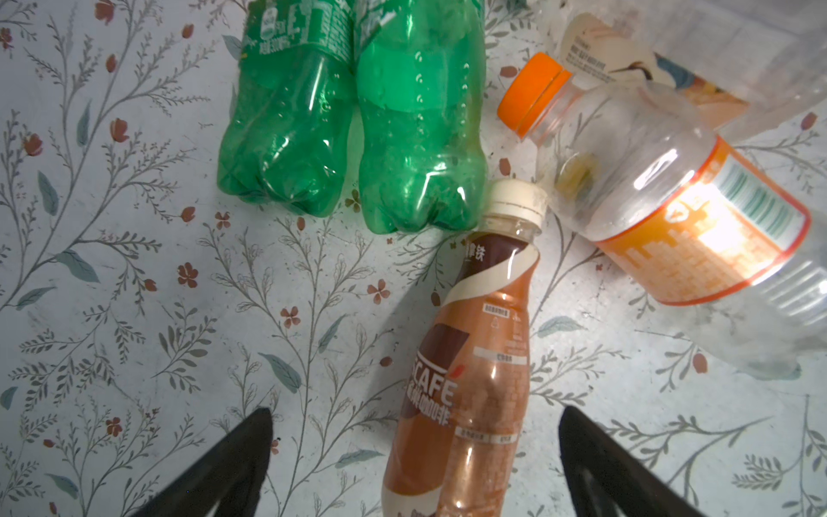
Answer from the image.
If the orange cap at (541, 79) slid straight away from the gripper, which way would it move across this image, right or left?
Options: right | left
right
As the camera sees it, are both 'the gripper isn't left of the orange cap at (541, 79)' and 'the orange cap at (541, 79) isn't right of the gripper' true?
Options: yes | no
no
